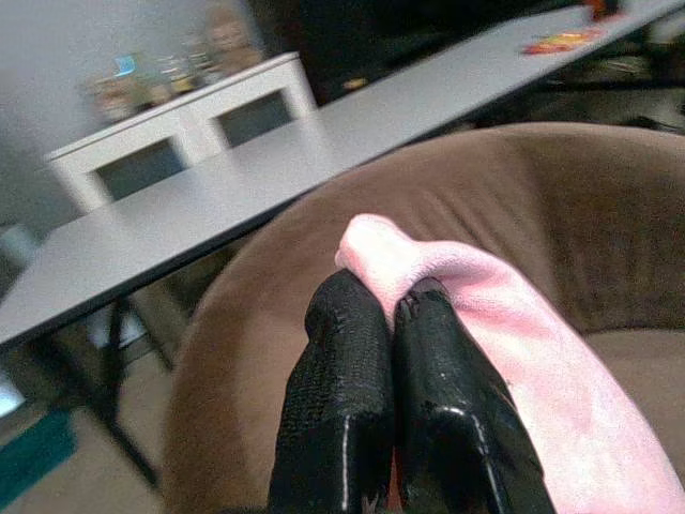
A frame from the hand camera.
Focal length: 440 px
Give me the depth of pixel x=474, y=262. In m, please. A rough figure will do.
Approximately 0.10 metres.

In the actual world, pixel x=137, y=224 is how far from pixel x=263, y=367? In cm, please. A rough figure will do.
Estimated: 56 centimetres.

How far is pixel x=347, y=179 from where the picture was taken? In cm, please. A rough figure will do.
It's 64 centimetres away.

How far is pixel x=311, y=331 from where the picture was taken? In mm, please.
It's 78 millimetres away.

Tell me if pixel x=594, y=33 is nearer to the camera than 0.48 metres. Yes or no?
No.

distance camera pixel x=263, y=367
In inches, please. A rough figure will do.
17 inches from the camera.

